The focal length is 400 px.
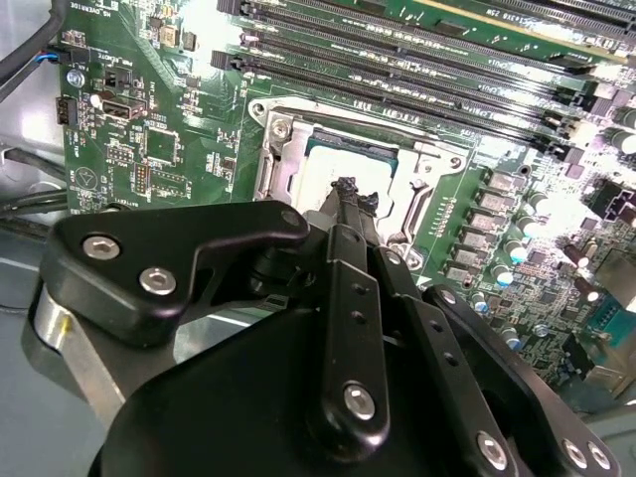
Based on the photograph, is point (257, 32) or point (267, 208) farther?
point (257, 32)

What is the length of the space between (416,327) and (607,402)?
0.595ft

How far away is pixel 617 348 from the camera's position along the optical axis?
0.203 meters

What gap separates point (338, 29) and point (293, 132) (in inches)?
1.81

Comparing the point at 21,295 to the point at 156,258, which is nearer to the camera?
the point at 156,258

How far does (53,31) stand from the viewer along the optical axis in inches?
6.26

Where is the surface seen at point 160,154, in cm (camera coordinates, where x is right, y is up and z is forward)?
(-7.8, 4.1, 19.7)

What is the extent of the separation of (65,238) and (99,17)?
14.8 centimetres

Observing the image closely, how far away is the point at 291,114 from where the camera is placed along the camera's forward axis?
0.177 metres

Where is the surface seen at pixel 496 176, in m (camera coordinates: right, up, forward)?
(0.081, 0.027, 0.177)

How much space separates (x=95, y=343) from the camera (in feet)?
0.219

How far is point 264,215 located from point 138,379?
54 mm

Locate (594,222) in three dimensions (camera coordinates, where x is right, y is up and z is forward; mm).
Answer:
(134, 7, 188)

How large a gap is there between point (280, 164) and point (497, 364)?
4.95 inches

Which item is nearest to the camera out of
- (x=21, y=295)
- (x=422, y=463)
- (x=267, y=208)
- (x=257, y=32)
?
(x=422, y=463)

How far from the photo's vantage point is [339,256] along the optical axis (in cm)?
10.4

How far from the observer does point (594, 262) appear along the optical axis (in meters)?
0.198

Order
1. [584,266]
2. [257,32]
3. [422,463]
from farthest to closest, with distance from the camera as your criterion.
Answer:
1. [584,266]
2. [257,32]
3. [422,463]

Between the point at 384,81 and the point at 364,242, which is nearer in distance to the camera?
the point at 364,242

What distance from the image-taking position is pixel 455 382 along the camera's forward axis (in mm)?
76

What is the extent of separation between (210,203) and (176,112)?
0.047 m

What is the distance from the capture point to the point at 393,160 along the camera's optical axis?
7.10 inches

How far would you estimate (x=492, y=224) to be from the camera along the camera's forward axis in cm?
19.4
